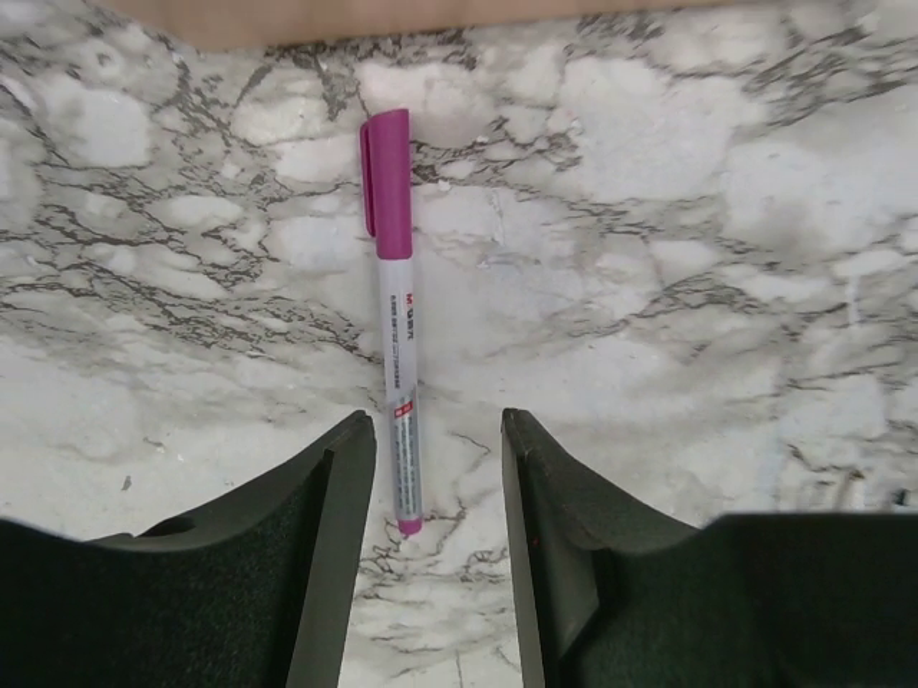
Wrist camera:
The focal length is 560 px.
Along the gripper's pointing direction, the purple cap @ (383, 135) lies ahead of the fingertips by 6.5 centimeters.
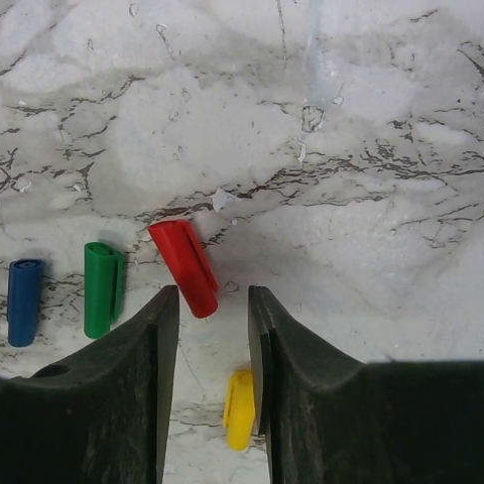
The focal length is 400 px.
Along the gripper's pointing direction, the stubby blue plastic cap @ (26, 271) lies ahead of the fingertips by 1.2 centimeters.
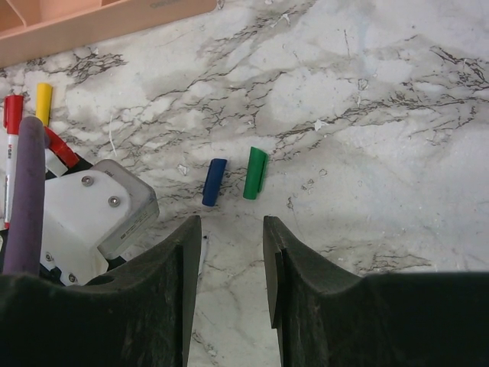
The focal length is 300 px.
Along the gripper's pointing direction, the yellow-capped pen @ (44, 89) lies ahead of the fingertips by 18.4 centimeters.
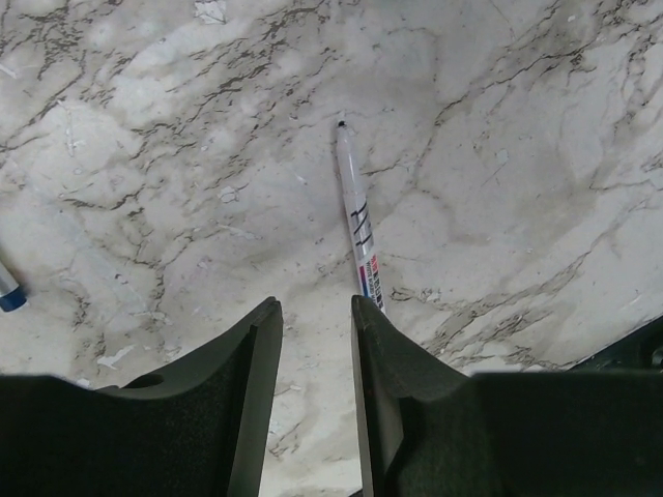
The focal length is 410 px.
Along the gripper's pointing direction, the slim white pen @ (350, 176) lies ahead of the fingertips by 5.7 centimeters.
